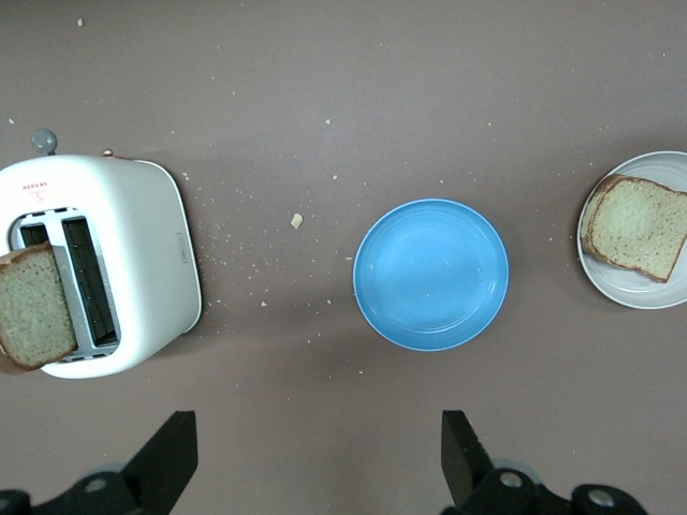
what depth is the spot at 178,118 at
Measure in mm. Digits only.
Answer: 528
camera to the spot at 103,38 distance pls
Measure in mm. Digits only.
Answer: 515
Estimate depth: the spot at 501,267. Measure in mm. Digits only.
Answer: 533
